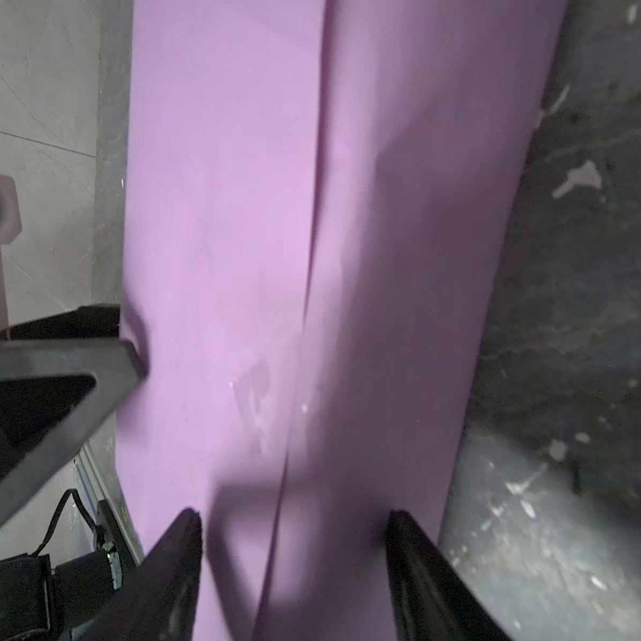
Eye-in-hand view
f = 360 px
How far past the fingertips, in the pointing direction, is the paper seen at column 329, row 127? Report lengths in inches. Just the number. 0.4
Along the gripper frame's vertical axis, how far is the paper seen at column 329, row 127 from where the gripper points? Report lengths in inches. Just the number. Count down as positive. -3.4
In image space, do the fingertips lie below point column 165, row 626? no
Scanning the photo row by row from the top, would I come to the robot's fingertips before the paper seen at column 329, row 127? no
